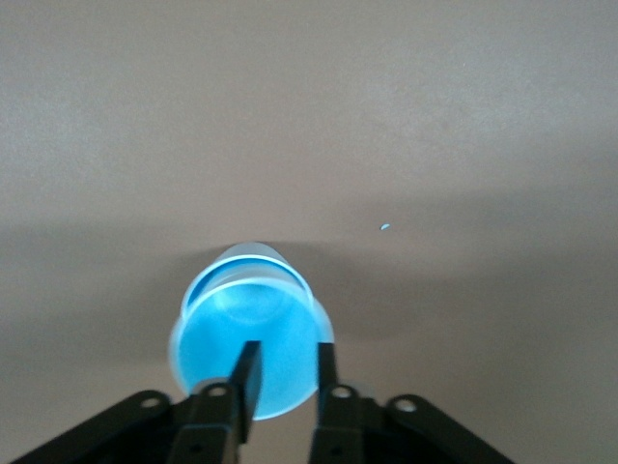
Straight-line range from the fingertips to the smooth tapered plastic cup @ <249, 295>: 11.4 centimetres.
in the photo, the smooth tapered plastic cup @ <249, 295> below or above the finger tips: Above.
